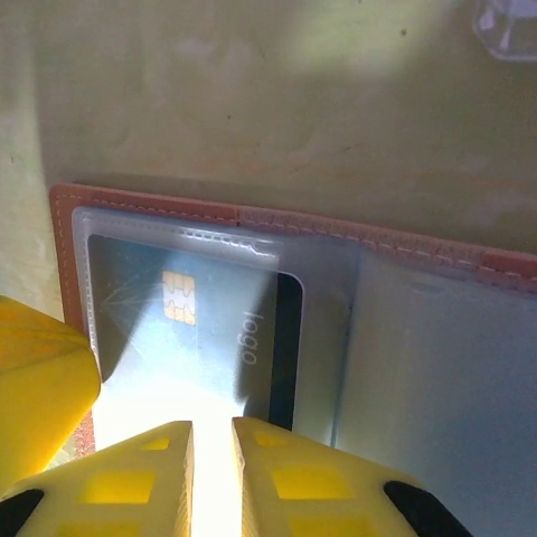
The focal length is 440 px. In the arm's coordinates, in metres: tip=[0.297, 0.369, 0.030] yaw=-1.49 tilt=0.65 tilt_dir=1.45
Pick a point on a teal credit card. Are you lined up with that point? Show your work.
Teal credit card: pixel (190, 336)
Where the gripper would land if it went straight down: (238, 415)
Gap right in the picture: about -0.012 m
Gap up in the picture: about 0.018 m
Picture right, in the arm's axes = (cos(yaw), sin(yaw)) = (cos(-1.49), sin(-1.49)) = (0.081, -0.997)
Picture up, in the arm's axes = (-sin(yaw), cos(yaw)) = (0.997, 0.081)
Move = gap right * picture right + gap up * picture up = -0.012 * (0.081, -0.997) + 0.018 * (0.997, 0.081) = (0.017, 0.013) m
New position = tip + move = (0.297, 0.369) + (0.017, 0.013) = (0.314, 0.382) m
Distance to move = sqrt(0.017^2 + 0.013^2) = 0.021 m
Lined up (within 0.02 m)? 0.021 >= 0.02, so no
